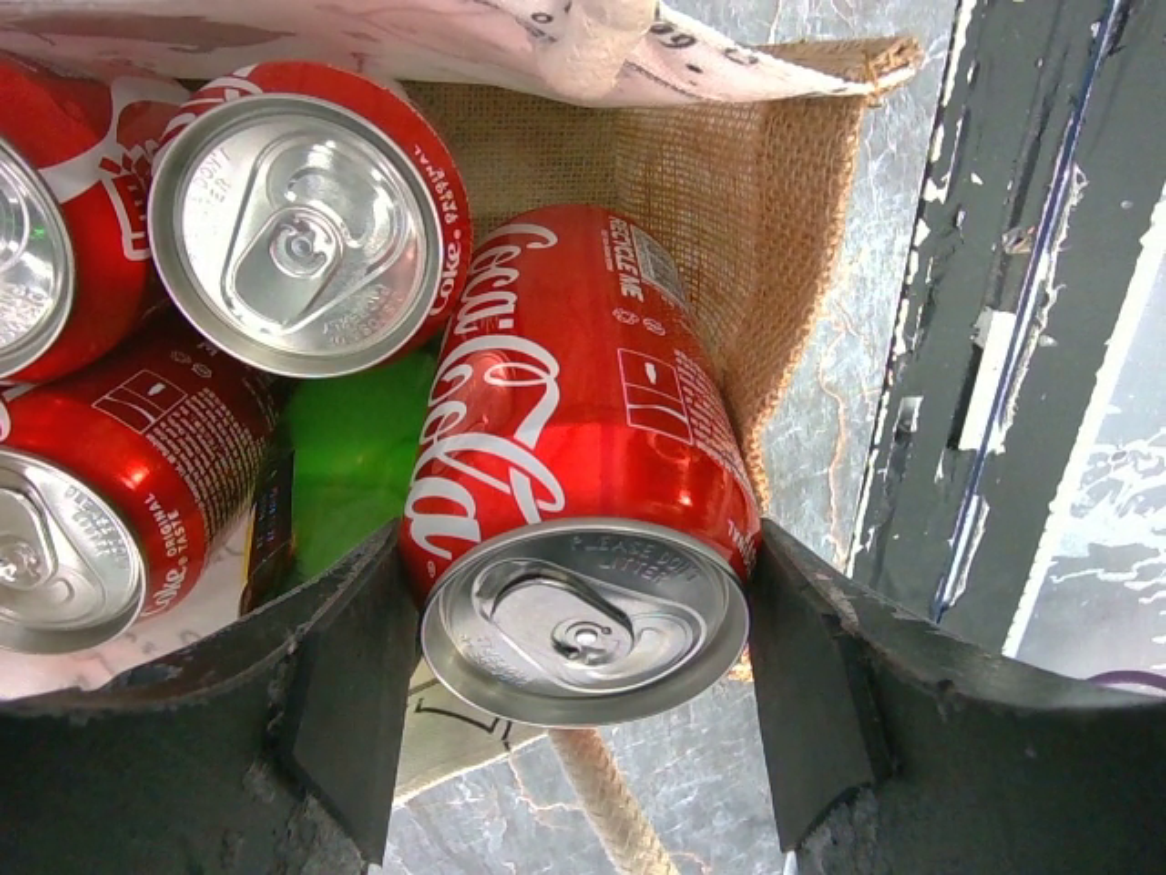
Operator: To pick up the red cola can at (580,527), how wide is it across?
(a) 6 centimetres
(b) 3 centimetres
Robot: (a) 6 centimetres
Operator: The red cola can at (580,527) and the red Coca-Cola can at (79,128): which one is nearer to the camera?
(a) the red cola can
(b) the red Coca-Cola can
Robot: (a) the red cola can
